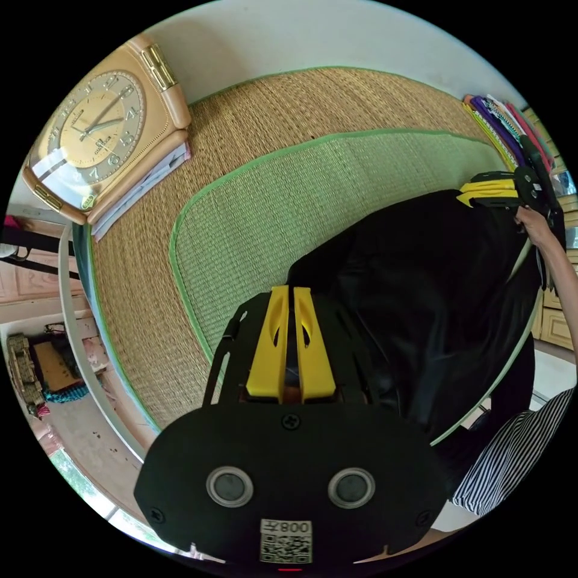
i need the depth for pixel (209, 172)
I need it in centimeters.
21.2 centimeters
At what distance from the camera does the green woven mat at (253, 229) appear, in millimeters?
219 millimeters
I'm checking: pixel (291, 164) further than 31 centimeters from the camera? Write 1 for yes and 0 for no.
0
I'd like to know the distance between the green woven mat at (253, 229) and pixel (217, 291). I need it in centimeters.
10.0 centimeters
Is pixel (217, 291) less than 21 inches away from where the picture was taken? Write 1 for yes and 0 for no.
1
